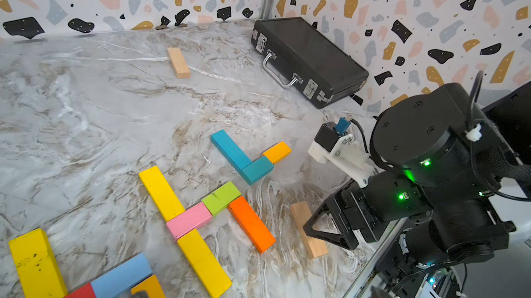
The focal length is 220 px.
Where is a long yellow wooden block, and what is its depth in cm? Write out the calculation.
Position in the image: (161, 193)
Edge pixels: (147, 169), (175, 216)
Size in the image = sqrt((175 - 147)^2 + (216 - 169)^2) = 55 px
True size: about 8.6 cm
Depth = focal length * true size / size in the image = 220 * 8.6 / 55 = 34.4 cm
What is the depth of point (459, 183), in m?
0.196
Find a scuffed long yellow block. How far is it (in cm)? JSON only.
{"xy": [37, 268], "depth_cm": 24.8}
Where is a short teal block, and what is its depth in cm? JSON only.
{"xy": [257, 170], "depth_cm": 40.2}
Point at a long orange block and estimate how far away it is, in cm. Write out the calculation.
Position in the image: (251, 224)
Edge pixels: (234, 200), (268, 247)
Size in the image = sqrt((268 - 234)^2 + (247 - 200)^2) = 58 px
True size: about 8.8 cm
Depth = focal length * true size / size in the image = 220 * 8.8 / 58 = 33.4 cm
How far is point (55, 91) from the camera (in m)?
0.390
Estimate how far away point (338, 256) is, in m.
0.374
